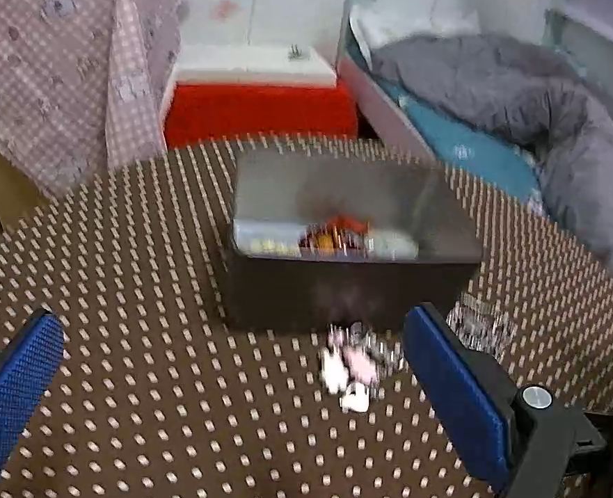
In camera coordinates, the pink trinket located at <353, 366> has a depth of 23.6 cm.
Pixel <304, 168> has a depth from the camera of 27.9 cm.
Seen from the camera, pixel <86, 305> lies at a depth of 23.6 cm.
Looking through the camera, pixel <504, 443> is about 6.9 cm away.
